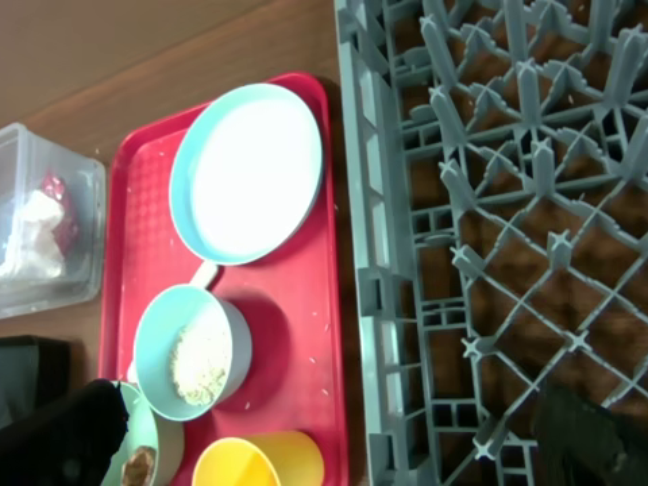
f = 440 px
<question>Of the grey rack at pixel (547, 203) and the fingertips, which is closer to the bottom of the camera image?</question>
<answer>The fingertips are closer to the bottom edge than the grey rack at pixel (547, 203).</answer>
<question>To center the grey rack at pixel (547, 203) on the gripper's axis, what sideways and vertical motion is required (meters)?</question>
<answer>The gripper should go 0.156 m right and 0.033 m down.</answer>
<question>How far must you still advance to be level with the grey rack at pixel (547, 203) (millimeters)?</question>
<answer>The grey rack at pixel (547, 203): 224 mm.</answer>
